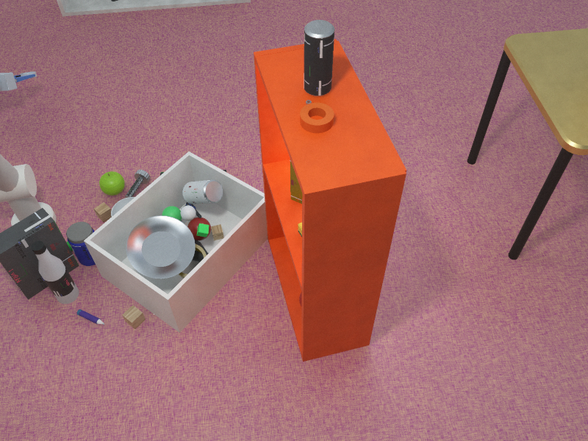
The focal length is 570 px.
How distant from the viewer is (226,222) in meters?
1.708

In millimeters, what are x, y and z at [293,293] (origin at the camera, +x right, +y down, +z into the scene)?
(-1, 199, 1539)

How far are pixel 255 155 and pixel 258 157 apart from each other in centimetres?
1.5

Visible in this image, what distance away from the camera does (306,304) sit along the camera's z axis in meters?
1.210

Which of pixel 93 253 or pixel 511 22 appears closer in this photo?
pixel 93 253

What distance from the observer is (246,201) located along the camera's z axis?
63.92 inches

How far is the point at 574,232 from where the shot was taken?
1.678 meters

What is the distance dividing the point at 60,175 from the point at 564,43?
1.542m

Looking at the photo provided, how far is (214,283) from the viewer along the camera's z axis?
59.71 inches

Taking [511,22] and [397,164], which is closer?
[397,164]

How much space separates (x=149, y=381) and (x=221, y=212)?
21.89 inches

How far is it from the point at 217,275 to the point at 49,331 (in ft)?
1.520

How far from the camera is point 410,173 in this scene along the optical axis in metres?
1.832

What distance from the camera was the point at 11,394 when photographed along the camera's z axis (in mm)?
1386

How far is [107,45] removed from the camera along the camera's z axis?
2274 millimetres

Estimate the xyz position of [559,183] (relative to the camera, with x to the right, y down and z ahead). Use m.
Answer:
(0.845, -0.118, 1.799)

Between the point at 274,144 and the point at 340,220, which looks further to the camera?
the point at 274,144
